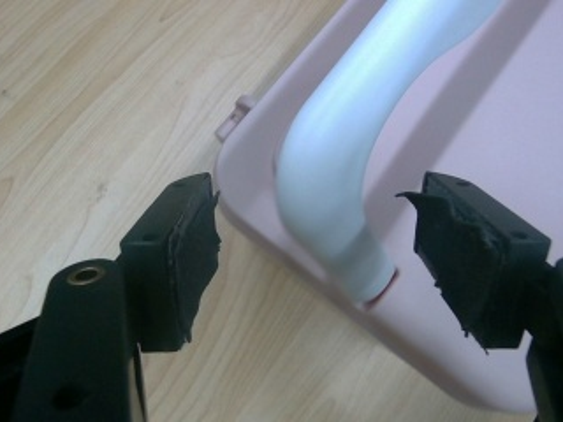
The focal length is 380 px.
Which object, the spot at pixel column 433, row 394 or the spot at pixel column 393, row 162, has more distance to the camera? Answer in a sentence.
The spot at pixel column 433, row 394 sits farther back.
Give me the range from the camera to the spot at pixel column 528, row 141. Answer in centimeters. Answer in a sentence.
The camera is 19.2 cm from the spot at pixel column 528, row 141.
Tell me if the spot at pixel column 479, row 81 is nearer to the camera than 10 cm. Write 1 for yes and 0 for no.
0
Length of the straight line joining the spot at pixel column 400, row 215 and the spot at pixel column 433, row 394? Answer in centimeters. Tell me briefly.
Around 16.5 cm, point to point.
Between the spot at pixel column 400, row 215 and the spot at pixel column 71, row 303, what's closest to the camera? Answer in a sentence.
Pretty sure it's the spot at pixel column 71, row 303.
What depth does the camera see the spot at pixel column 322, row 41 at? Answer in centimeters. Tell me briefly.
Roughly 17.8 cm from the viewpoint.
